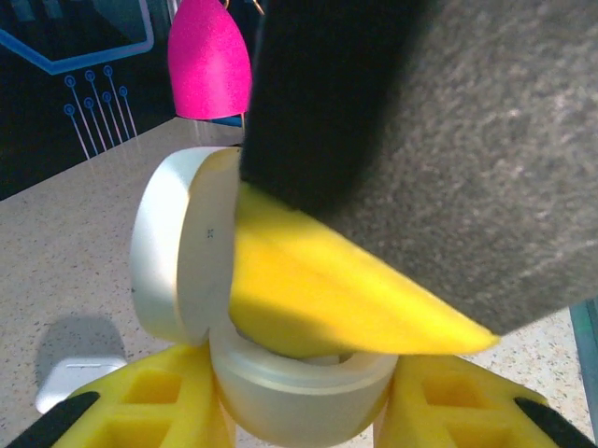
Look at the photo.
Depth of pixel (x=92, y=166) minus depth of pixel (x=308, y=209)? No need to be exact.
about 56 cm
Find the distance between pixel (x=114, y=45) and the camera. No need to be exact.
about 62 cm
Say which is nearer to the lens: pixel (x=43, y=47) or pixel (x=220, y=32).
pixel (x=220, y=32)
Identify the one closer to the camera: pixel (x=240, y=354) or pixel (x=87, y=39).
pixel (x=240, y=354)
Can you measure pixel (x=92, y=166) to pixel (x=43, y=47)? No need to be exact.
about 18 cm
Between pixel (x=114, y=45) and pixel (x=220, y=32), what's the distance? No need to be exact.
about 41 cm
